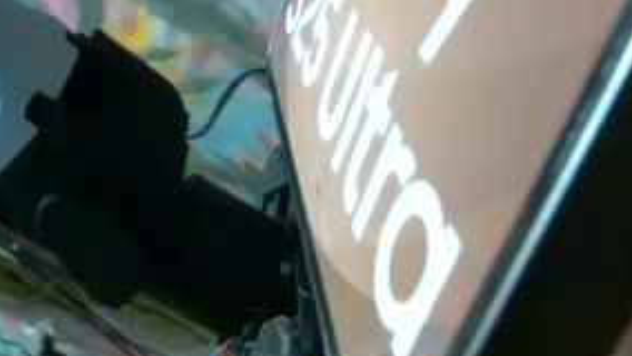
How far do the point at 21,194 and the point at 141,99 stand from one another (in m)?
0.06

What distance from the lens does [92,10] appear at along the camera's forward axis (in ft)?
3.69

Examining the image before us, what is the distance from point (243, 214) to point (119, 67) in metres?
0.09

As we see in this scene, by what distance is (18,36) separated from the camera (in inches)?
10.95

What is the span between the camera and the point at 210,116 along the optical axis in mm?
1261

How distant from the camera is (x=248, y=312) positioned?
0.34 m

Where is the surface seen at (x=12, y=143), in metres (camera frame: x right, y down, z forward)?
(-0.114, -0.013, 0.271)

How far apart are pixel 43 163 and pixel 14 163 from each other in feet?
0.04

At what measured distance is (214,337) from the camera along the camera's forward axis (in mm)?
352

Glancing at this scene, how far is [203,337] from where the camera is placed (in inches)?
13.63

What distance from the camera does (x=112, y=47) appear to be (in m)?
0.31

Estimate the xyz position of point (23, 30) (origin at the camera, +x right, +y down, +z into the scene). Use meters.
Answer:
(-0.116, -0.059, 0.280)

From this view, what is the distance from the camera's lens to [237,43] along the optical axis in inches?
43.57

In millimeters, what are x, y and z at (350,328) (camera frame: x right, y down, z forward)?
(4, 16, 81)

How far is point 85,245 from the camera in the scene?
0.968 ft

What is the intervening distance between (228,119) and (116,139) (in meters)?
0.97
